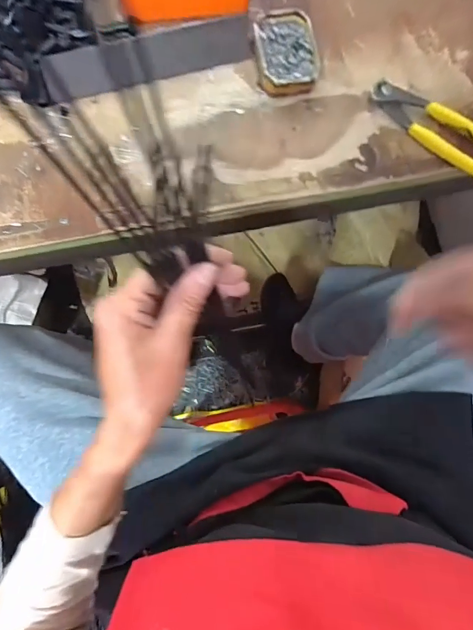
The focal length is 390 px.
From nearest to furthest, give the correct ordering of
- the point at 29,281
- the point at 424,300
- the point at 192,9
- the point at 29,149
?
the point at 424,300
the point at 29,149
the point at 192,9
the point at 29,281

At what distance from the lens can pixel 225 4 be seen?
1.506 feet

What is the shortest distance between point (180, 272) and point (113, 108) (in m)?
0.282

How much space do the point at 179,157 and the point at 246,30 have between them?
158mm

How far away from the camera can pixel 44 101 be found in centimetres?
42.3

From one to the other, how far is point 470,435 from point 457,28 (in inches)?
18.19

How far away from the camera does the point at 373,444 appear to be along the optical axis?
446mm

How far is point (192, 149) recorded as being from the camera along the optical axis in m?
0.420

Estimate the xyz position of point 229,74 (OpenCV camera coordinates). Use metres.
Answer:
(-0.008, -0.258, 0.449)

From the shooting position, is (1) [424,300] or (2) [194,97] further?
(2) [194,97]

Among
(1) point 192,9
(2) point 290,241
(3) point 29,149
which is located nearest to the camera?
(3) point 29,149

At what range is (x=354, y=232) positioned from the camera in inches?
31.93

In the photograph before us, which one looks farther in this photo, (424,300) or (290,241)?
(290,241)

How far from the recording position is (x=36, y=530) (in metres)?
0.281

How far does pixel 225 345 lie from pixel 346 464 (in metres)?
0.680

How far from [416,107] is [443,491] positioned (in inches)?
16.55

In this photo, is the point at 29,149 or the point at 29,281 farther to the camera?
the point at 29,281

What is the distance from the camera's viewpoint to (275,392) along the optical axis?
1.091 m

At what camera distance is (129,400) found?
0.240 m

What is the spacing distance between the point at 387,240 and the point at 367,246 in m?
0.042

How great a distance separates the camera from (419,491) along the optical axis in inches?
17.08

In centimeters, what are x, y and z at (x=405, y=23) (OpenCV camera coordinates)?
(18.6, -32.0, 47.3)

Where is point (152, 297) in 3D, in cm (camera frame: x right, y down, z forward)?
(-5.3, -1.0, 24.7)
